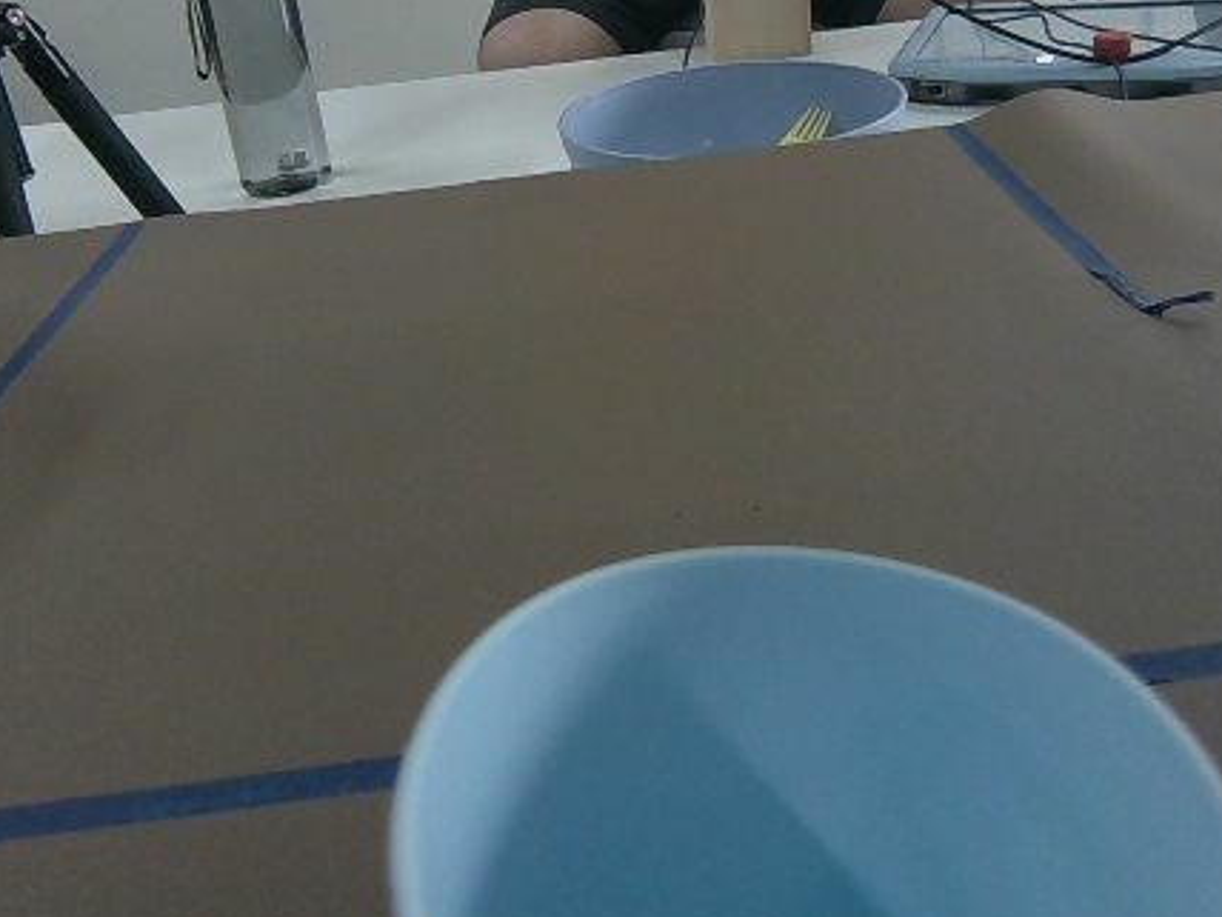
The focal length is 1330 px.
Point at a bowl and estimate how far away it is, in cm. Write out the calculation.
Location: (718, 107)
Edges: (559, 127), (899, 87)
Apparent span = √((899 − 559)² + (127 − 87)²) = 342 px
True span ≈ 19.6 cm
Depth = focal length × true span / apparent span = 1330 × 19.6 / 342 = 76.2 cm
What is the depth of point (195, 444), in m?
0.430
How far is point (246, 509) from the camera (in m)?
0.389
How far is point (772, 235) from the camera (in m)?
0.548
